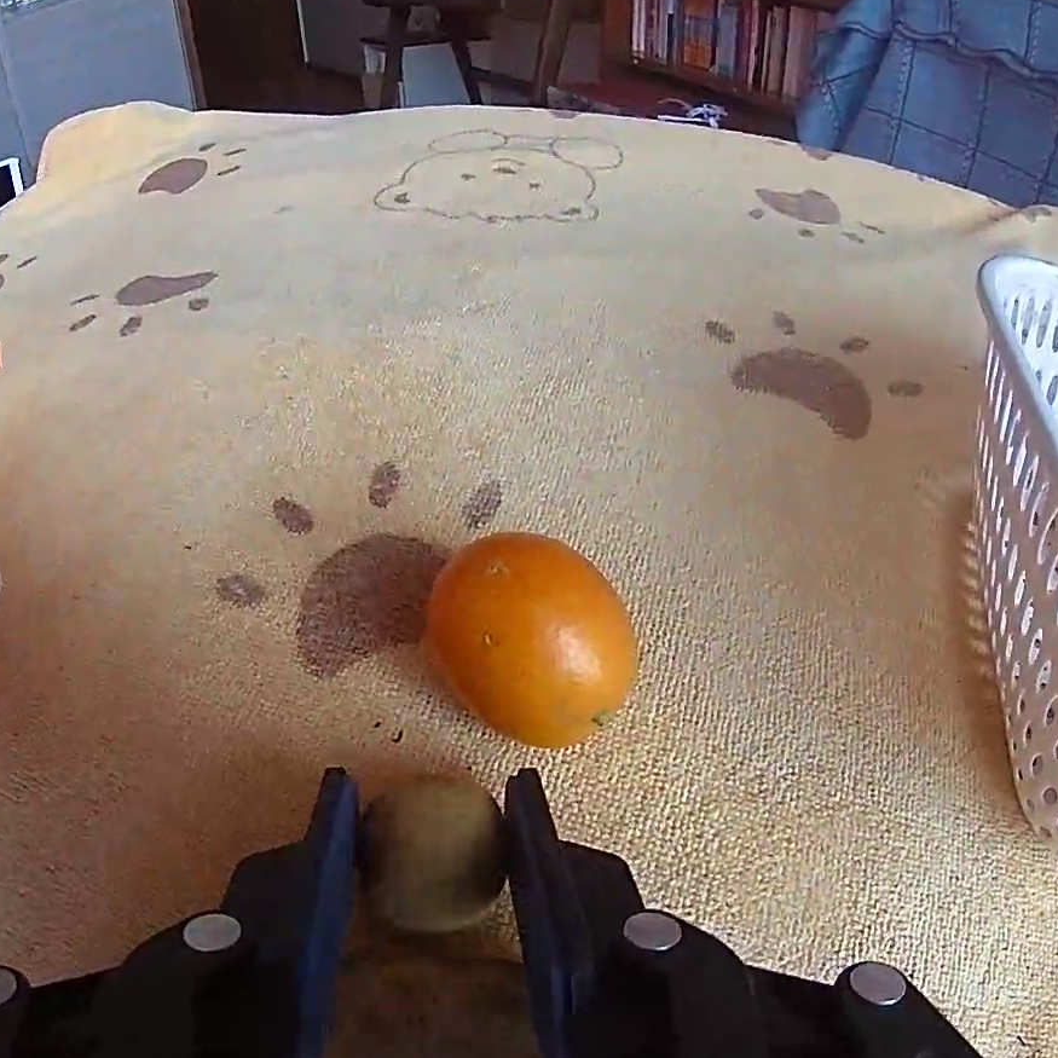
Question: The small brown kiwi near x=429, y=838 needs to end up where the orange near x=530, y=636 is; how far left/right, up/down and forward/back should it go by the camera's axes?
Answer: Right 2 centimetres, then up 3 centimetres, then forward 2 centimetres.

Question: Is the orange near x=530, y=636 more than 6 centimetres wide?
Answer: Nope.

